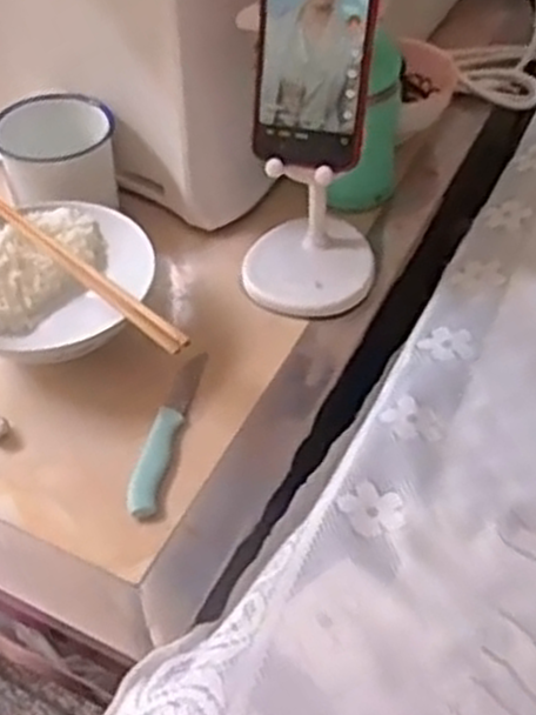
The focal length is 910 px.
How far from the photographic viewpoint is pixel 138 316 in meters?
0.588

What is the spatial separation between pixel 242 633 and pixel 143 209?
0.408 meters

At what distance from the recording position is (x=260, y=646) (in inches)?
18.51

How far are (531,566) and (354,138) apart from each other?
0.957 ft

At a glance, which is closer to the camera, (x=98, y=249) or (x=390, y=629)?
(x=390, y=629)

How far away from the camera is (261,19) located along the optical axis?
0.601 meters

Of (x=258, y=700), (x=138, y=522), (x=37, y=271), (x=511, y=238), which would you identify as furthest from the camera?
(x=511, y=238)

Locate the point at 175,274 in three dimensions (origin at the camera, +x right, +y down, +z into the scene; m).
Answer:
(-0.075, -0.067, 0.732)

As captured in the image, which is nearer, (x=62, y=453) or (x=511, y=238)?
(x=62, y=453)

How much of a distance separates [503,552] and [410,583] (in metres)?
0.061

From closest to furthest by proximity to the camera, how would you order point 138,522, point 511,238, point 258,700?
1. point 258,700
2. point 138,522
3. point 511,238

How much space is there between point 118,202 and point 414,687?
0.468 m

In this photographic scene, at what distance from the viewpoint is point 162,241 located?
758 millimetres

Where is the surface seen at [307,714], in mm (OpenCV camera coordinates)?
(19, 171, 443)

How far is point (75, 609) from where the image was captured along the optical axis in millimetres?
516

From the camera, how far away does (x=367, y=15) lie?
0.578 meters

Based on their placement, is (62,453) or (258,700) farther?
(62,453)

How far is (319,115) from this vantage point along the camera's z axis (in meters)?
0.614

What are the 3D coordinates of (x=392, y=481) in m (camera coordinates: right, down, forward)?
(0.074, 0.074, 0.553)

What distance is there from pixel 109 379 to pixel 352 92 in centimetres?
25.8

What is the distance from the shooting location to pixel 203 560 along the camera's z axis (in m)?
0.556

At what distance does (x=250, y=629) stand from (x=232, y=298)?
28.6 centimetres

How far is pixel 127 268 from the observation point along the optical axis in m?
0.655
